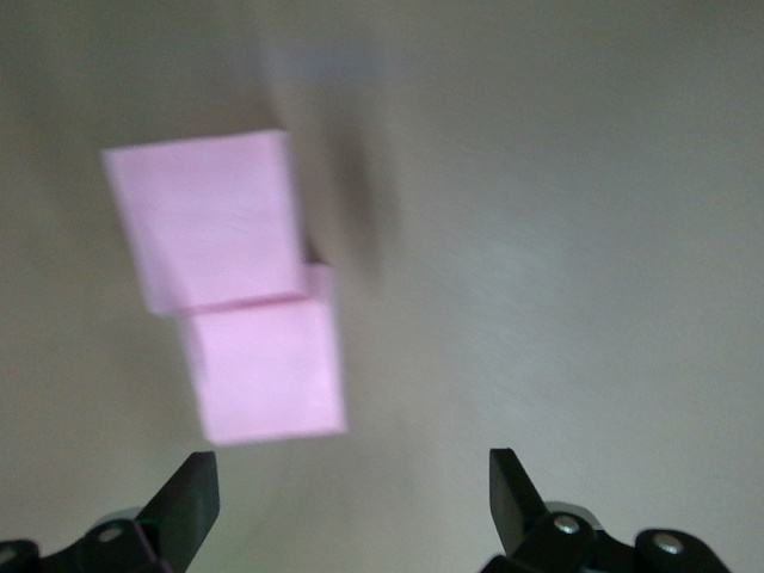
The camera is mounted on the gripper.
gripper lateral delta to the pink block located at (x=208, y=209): Left: 5.4 cm
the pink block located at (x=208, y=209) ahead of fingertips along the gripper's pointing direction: 1.7 cm
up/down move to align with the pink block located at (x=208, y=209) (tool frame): Up: 8.8 cm
